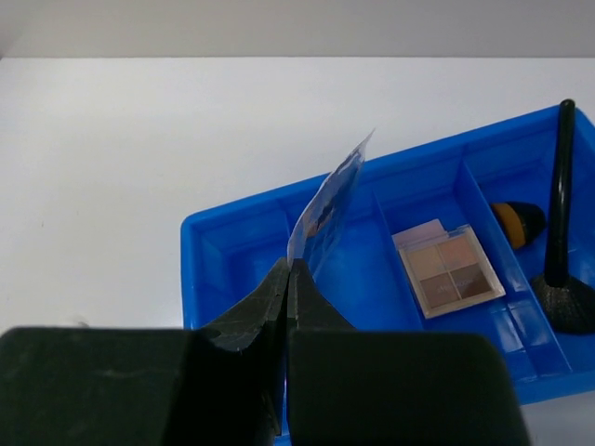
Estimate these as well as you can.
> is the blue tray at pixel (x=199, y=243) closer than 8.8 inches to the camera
no
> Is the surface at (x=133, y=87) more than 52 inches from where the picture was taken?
no
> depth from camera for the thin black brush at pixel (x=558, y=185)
11.2 inches
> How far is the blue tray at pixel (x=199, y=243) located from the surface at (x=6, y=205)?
14.7 inches
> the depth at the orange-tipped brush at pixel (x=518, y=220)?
12.2 inches
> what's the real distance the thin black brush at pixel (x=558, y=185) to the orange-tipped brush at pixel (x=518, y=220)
1.6 inches
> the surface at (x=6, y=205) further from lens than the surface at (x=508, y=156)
yes
